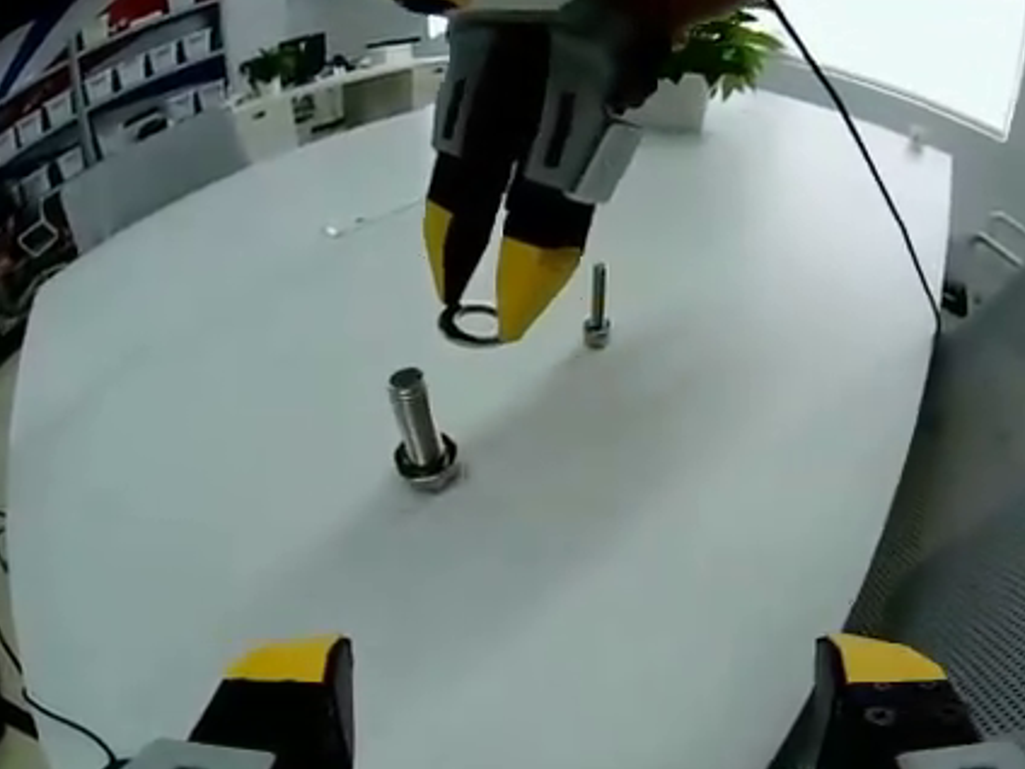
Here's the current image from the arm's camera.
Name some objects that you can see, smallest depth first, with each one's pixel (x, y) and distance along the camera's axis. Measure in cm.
- silver metal bolt: [424, 458], 25.6 cm
- silver metal bolt: [595, 330], 35.0 cm
- green potted plant: [726, 54], 72.6 cm
- green potted plant: [269, 68], 202.4 cm
- computer monitor: [310, 49], 226.6 cm

